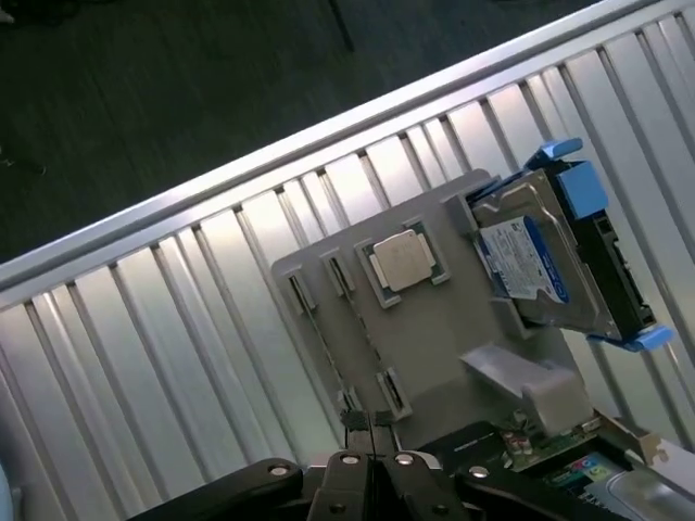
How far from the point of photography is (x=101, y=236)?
369 mm

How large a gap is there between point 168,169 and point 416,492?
1.28 m

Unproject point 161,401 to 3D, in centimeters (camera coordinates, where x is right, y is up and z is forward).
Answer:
(-16.0, -11.7, 36.8)

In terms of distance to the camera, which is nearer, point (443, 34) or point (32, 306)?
point (32, 306)

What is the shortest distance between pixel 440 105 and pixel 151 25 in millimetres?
1229

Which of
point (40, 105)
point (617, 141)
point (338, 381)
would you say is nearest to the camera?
point (338, 381)

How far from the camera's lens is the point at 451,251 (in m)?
0.37

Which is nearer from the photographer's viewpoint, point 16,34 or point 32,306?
point 32,306

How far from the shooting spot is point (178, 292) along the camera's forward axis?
1.226ft

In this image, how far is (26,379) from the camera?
0.36 meters

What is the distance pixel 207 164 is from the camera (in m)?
1.22

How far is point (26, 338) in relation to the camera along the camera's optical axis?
366 millimetres

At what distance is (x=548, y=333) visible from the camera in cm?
37.1

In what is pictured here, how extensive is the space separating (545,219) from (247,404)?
27.8cm

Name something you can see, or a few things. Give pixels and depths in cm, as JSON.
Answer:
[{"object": "holder", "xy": [326, 326], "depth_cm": 36.5}, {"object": "blue-labelled hard drive", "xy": [542, 262], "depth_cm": 26.4}, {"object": "silver processor chip", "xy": [404, 262], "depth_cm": 35.5}]

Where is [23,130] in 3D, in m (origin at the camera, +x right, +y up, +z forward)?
(-0.935, 0.390, 1.223)

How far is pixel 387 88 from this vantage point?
1256 millimetres

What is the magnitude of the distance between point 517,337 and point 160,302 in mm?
312
